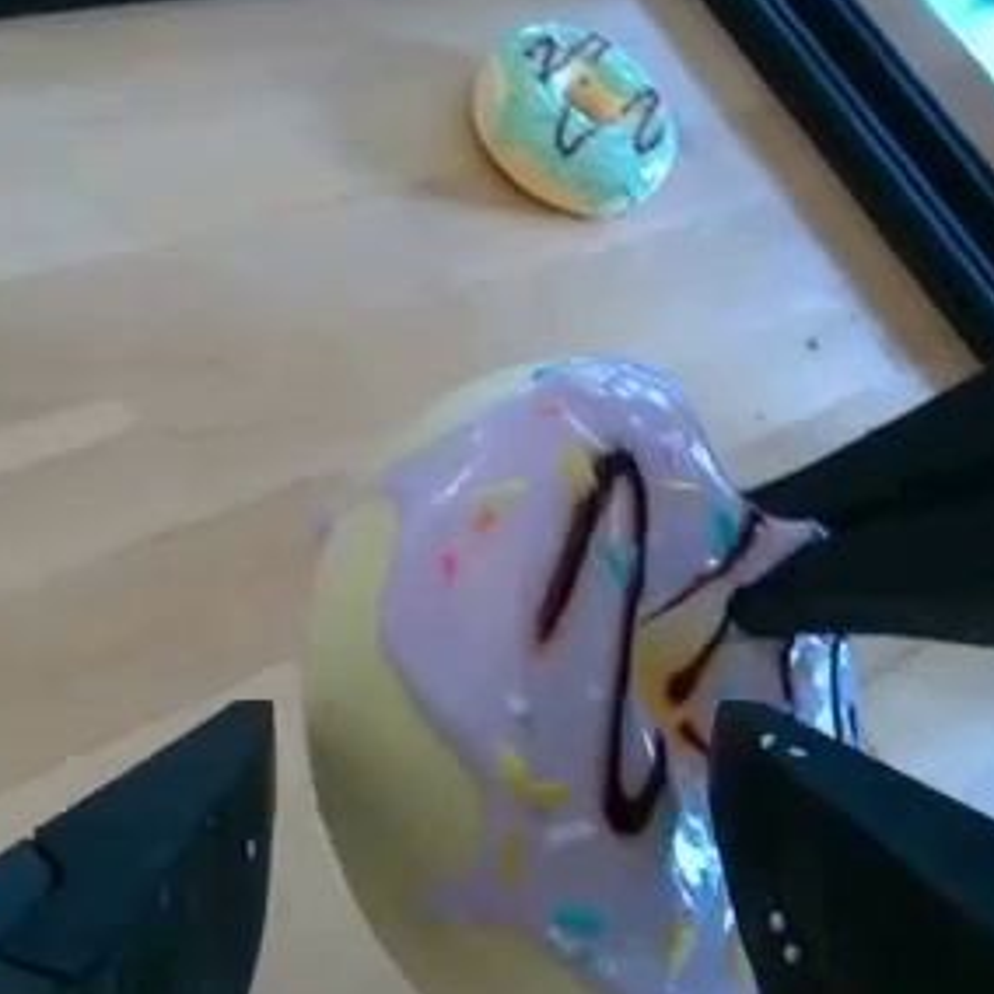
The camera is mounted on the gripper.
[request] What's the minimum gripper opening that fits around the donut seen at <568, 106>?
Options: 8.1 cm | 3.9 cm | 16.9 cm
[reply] 8.1 cm
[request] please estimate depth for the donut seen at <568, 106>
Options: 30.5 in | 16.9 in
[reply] 16.9 in
